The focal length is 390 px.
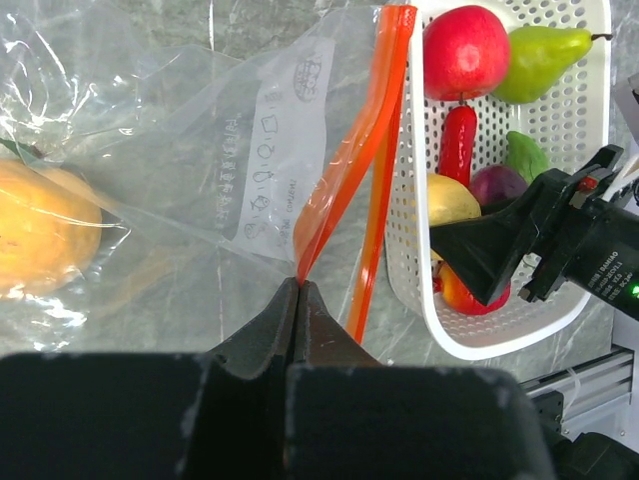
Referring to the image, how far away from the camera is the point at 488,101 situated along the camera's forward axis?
1.370 feet

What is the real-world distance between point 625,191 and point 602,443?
0.315 metres

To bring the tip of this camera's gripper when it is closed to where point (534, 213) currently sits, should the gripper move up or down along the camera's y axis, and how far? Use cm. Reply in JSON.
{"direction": "up", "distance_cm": 3.6}

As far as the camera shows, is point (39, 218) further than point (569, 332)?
No

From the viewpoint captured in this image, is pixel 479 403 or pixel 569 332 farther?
pixel 569 332

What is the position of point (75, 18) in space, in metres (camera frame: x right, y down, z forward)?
(-0.160, -0.148, 0.255)

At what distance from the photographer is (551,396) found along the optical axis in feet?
1.734

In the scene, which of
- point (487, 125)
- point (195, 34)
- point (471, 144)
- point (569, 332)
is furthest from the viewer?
point (569, 332)

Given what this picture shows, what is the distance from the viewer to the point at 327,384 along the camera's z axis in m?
0.032

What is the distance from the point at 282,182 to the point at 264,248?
58mm

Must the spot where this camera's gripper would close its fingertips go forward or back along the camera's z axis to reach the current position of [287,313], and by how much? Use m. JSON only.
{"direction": "back", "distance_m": 0.042}

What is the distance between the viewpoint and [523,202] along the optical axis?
25.3 cm

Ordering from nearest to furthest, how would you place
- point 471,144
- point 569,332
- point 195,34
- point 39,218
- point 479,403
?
point 479,403 < point 39,218 < point 195,34 < point 471,144 < point 569,332

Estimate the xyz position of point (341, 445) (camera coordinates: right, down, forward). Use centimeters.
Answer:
(0.2, 1.5, 2.9)

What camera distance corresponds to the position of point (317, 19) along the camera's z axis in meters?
0.327

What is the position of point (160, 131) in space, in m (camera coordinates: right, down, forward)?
(-0.116, -0.082, 0.286)

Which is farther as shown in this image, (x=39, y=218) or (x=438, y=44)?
(x=438, y=44)

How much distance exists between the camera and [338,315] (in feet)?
1.224

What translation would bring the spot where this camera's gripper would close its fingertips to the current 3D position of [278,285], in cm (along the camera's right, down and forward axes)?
(-2.9, 2.0, 19.2)

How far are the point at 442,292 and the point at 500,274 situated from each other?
132 mm

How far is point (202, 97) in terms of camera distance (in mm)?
295

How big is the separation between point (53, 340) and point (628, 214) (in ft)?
1.258

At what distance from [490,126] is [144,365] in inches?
18.15

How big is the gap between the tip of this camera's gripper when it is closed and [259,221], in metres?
0.186

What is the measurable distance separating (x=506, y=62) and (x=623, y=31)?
1.076 feet

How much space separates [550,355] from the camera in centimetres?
53.4

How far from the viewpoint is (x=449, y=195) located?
0.329 meters
